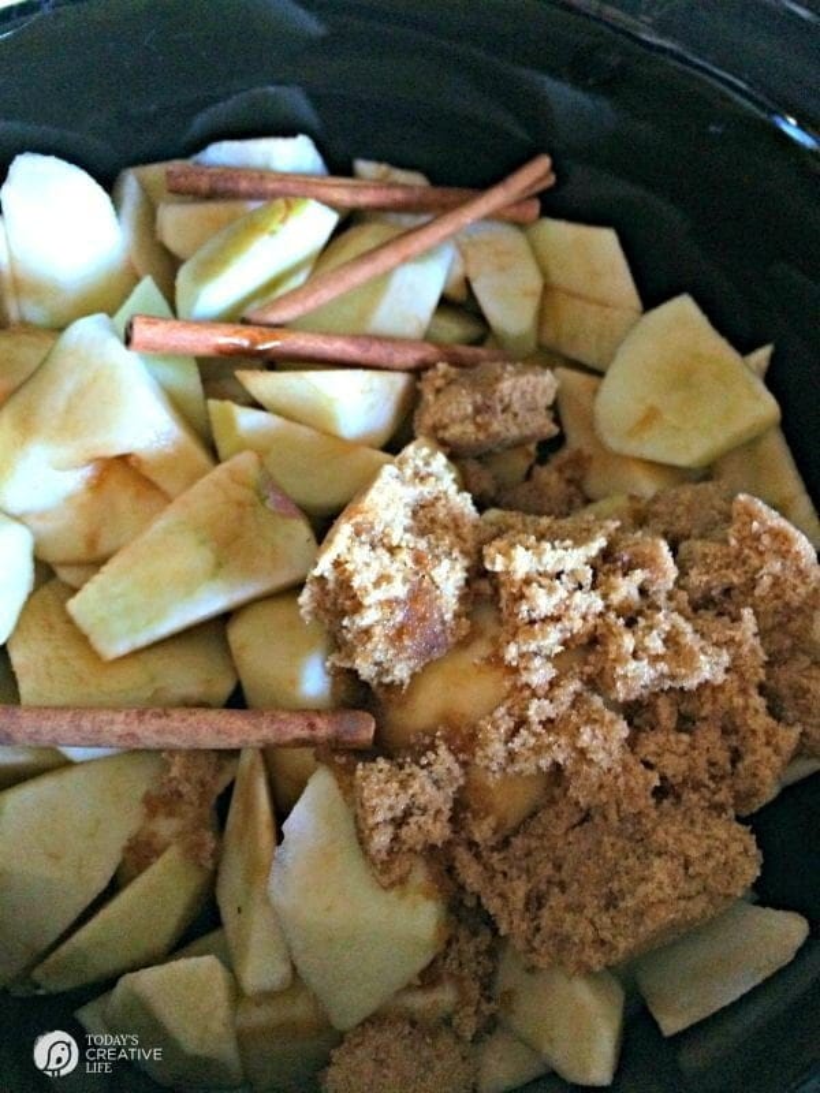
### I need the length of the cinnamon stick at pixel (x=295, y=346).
7.9cm.

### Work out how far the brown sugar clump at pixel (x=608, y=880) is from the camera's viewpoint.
28.7cm.

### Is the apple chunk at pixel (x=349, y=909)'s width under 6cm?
Yep.

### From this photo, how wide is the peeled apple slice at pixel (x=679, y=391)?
3.3cm.

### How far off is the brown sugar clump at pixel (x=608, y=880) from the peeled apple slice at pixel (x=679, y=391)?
10.6cm.

